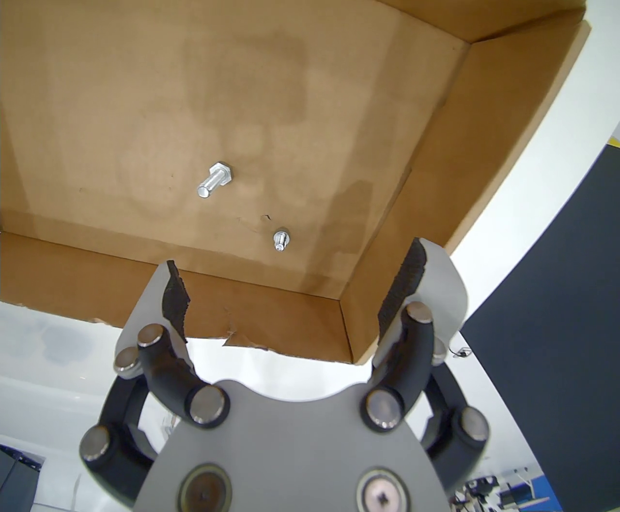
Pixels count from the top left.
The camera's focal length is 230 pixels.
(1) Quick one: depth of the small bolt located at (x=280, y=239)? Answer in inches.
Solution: 6.7 in
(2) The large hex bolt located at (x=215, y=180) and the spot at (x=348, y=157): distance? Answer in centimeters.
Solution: 8.4 cm
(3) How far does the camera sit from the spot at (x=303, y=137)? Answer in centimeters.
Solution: 14.3 cm
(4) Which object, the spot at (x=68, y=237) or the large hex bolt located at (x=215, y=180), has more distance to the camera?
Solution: the spot at (x=68, y=237)
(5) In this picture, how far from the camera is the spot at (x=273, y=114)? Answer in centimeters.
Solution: 13.6 cm
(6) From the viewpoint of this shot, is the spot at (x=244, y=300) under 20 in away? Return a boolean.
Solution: true
